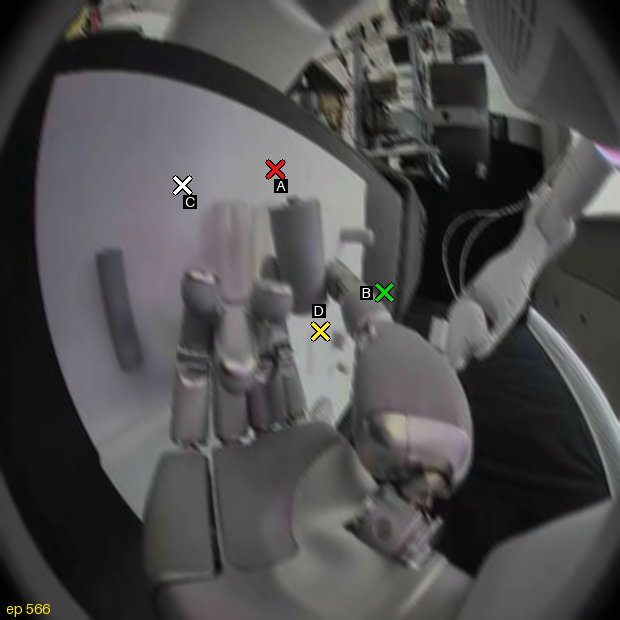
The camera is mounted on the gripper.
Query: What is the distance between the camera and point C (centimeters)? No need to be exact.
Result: That's 9 centimetres.
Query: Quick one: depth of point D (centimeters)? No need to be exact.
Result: 25 centimetres, roughly.
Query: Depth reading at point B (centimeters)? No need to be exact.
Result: Looks like 53 centimetres.
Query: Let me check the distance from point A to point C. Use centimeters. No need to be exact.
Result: That's roughly 8 centimetres.
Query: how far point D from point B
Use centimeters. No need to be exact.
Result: My estimate is 35 centimetres.
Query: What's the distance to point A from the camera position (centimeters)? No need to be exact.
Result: Looks like 15 centimetres.
